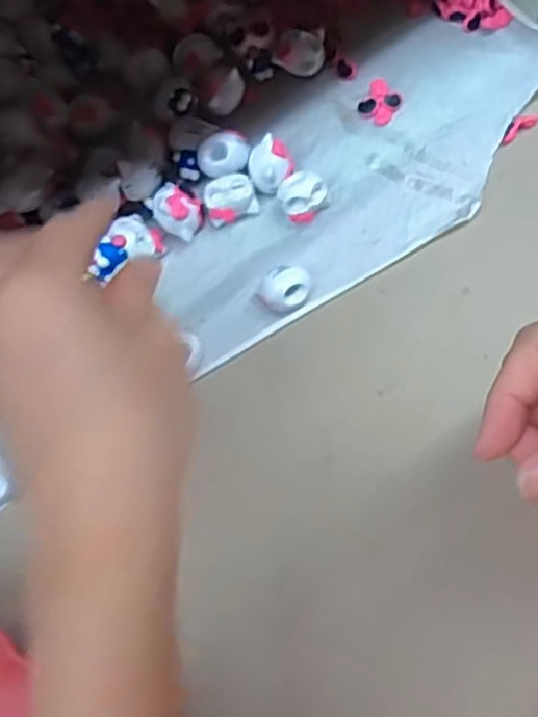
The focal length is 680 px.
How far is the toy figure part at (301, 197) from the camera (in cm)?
35.0
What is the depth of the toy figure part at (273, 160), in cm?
35.2
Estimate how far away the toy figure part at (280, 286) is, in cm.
34.2
